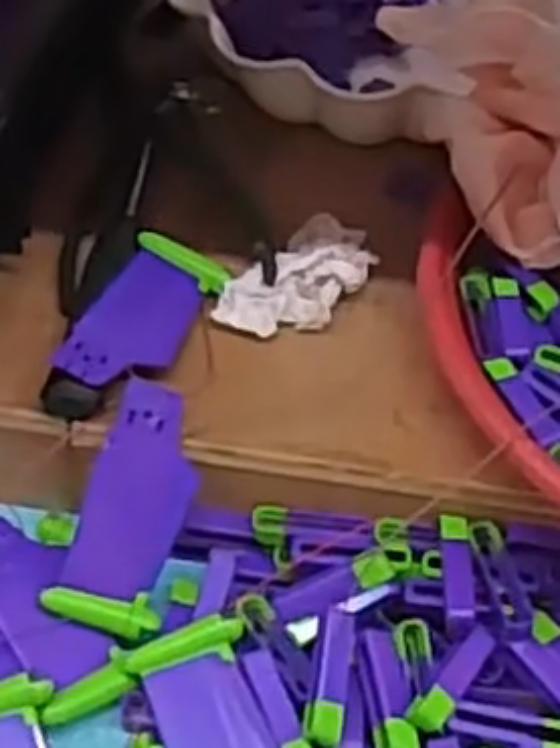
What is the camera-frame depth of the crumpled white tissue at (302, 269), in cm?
53.6
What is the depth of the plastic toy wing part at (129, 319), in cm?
51.1
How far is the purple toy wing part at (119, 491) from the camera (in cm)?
47.7
